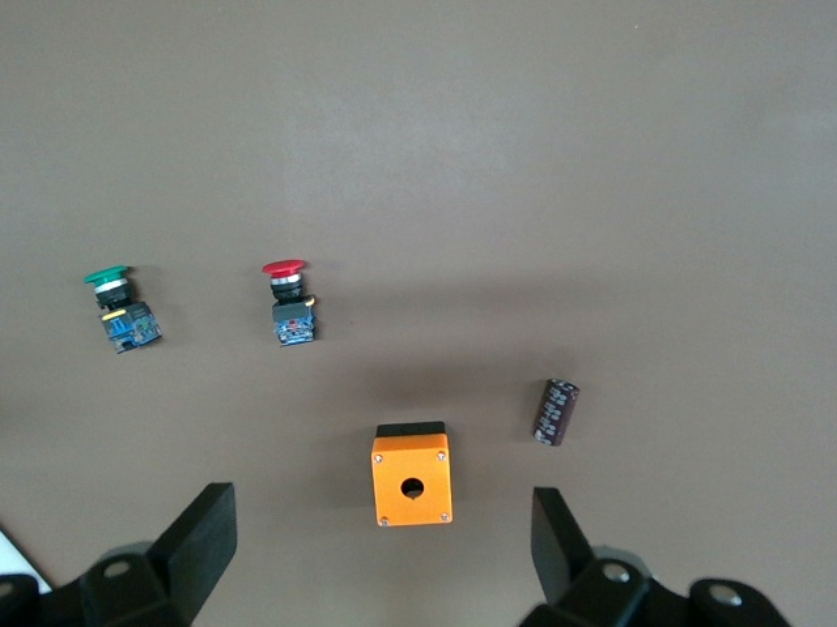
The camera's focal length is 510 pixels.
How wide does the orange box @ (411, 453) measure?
The orange box @ (411, 453) measures 7.1 cm across.

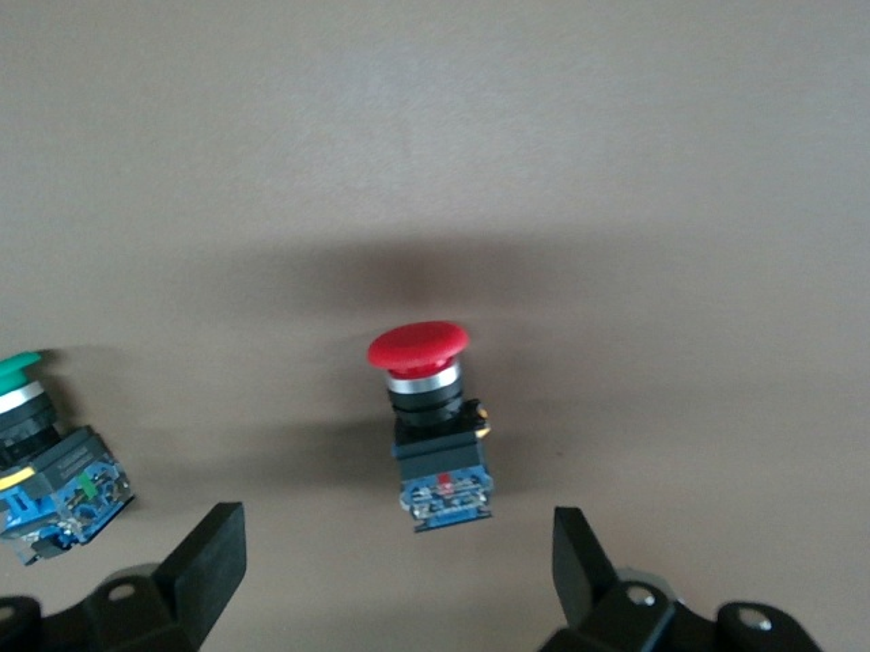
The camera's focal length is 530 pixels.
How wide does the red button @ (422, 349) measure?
The red button @ (422, 349) measures 3.5 cm across.

